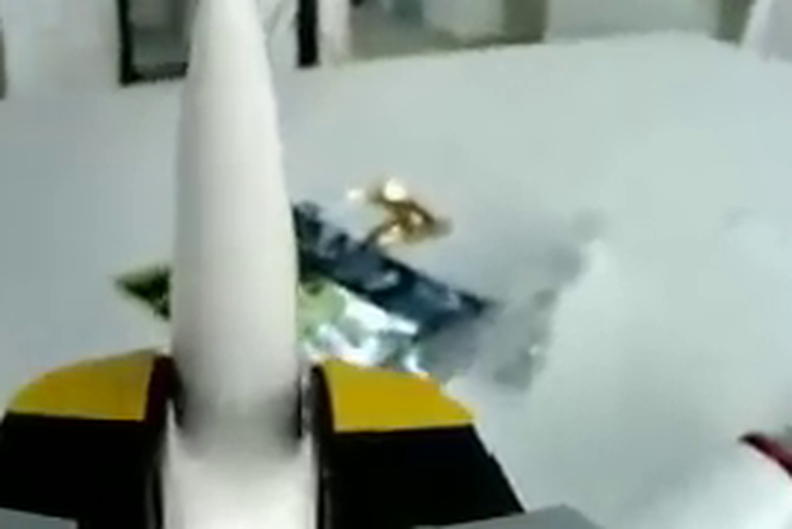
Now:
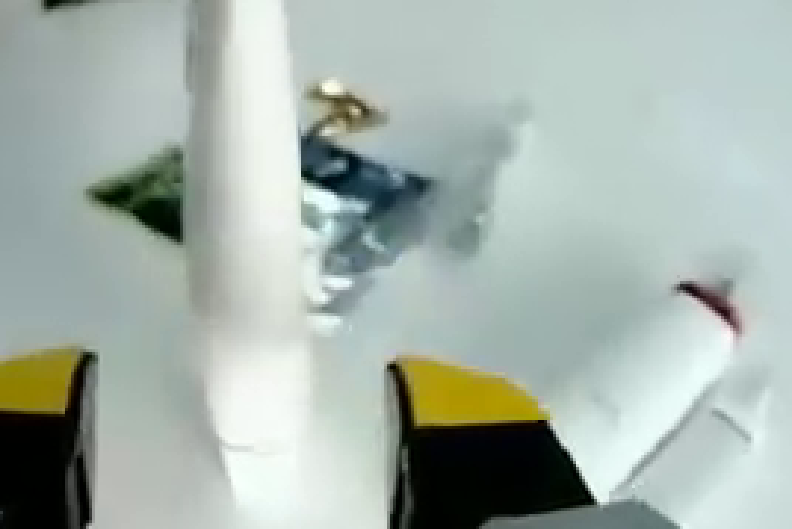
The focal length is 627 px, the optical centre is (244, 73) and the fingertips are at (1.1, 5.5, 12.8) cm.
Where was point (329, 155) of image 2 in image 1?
[382, 266]
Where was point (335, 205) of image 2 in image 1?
[381, 322]
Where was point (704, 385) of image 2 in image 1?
out of view
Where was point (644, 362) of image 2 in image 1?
[700, 520]
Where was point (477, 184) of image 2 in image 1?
[537, 309]
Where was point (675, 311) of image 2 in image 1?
[738, 463]
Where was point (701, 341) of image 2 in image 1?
[764, 499]
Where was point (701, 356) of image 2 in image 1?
[762, 516]
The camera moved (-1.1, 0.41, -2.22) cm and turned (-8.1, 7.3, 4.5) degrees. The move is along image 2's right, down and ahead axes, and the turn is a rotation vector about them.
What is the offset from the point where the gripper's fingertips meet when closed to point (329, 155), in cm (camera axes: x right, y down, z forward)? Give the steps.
Same point in image 1: (382, 266)
Lens distortion: too large to triangulate
Estimated depth ≈ 34.5 cm
Right of the camera = (x − centre x) × depth ÷ focal length = (329 − 244) × 34.5 ÷ 627 = 4.7 cm
Down from the camera = (y − centre y) × depth ÷ focal length = (155 − 73) × 34.5 ÷ 627 = 4.5 cm
From the fingertips = (right, down, depth) − fingertips = (4.7, 4.5, 34.5) − (1.1, 5.5, 12.8) = (3.6, -1.0, 21.7) cm
Between the fingers? no
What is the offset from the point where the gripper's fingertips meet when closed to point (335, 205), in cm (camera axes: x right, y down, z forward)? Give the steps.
Same point in image 1: (381, 322)
Lens distortion: too large to triangulate
Estimated depth ≈ 30.6 cm
Right of the camera ≈ 4.5 cm
Down from the camera ≈ 6.6 cm
From the fingertips = (right, down, depth) − fingertips = (4.5, 6.6, 30.6) − (1.1, 5.5, 12.8) = (3.4, 1.1, 17.8) cm
Between the fingers? no
